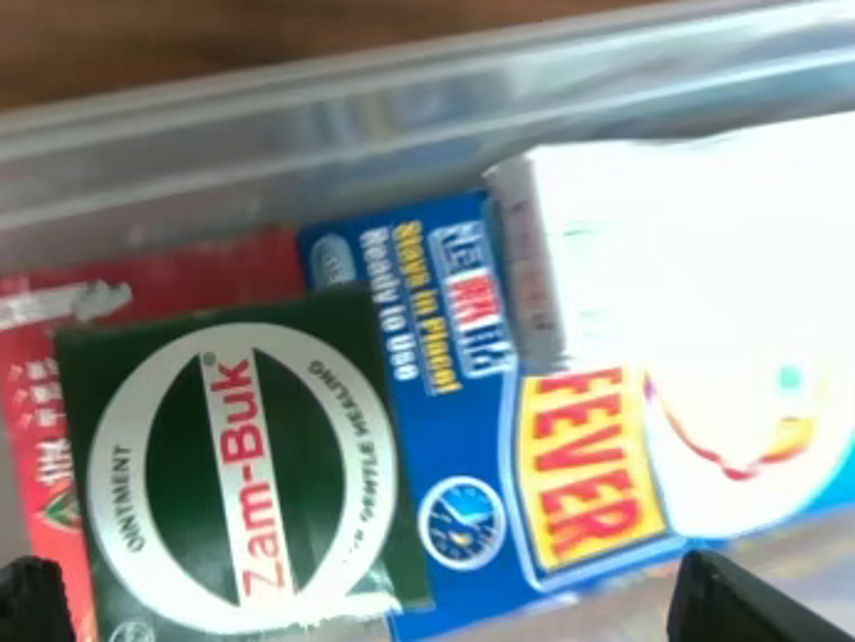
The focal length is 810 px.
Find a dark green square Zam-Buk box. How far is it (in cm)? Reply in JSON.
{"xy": [254, 544], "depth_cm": 14.8}
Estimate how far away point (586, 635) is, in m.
0.227
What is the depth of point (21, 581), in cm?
8.3
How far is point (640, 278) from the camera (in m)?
0.177
